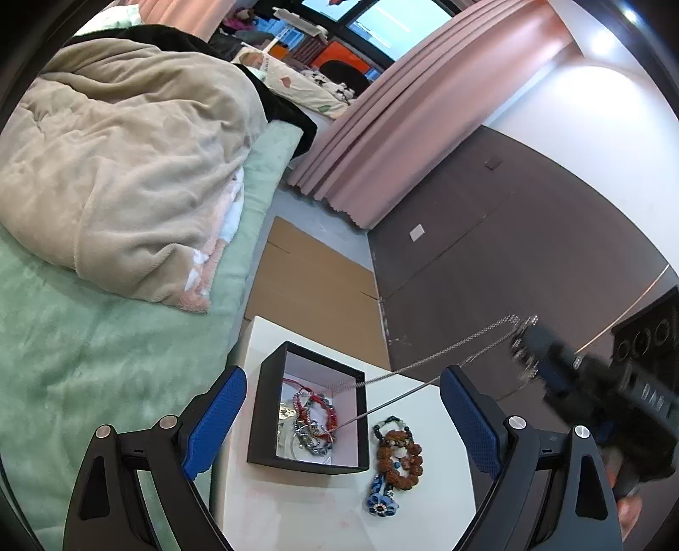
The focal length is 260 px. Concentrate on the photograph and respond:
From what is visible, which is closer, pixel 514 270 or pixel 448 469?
pixel 448 469

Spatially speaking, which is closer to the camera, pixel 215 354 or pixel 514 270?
pixel 215 354

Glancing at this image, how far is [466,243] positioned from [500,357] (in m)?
0.562

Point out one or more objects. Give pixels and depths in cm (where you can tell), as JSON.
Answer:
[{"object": "silver chain necklace", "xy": [426, 358]}, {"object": "dark wall panel", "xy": [509, 254], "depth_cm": 86.8}, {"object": "brown bead bracelet", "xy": [399, 458]}, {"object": "small white table", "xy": [297, 505], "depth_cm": 19.5}, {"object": "beige blanket", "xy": [119, 170]}, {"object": "green sheet", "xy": [85, 360]}]

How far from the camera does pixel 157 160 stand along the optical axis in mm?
238

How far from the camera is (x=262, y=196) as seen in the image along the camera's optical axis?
502 millimetres

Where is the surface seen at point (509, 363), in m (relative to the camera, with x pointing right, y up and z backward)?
(0.549, -0.227, -0.708)

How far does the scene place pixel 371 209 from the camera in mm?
1650

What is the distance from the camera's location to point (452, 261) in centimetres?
111.8

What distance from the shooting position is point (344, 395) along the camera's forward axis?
29.3 centimetres

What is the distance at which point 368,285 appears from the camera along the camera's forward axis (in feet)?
4.792

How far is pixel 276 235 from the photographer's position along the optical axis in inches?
46.77

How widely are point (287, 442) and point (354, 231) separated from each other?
1664mm

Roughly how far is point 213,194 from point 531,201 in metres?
1.149

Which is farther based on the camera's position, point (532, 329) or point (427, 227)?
point (427, 227)

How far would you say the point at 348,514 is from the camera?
21.5 centimetres

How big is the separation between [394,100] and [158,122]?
4.346ft

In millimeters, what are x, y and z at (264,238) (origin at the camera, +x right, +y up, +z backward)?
(-348, 252, -1120)
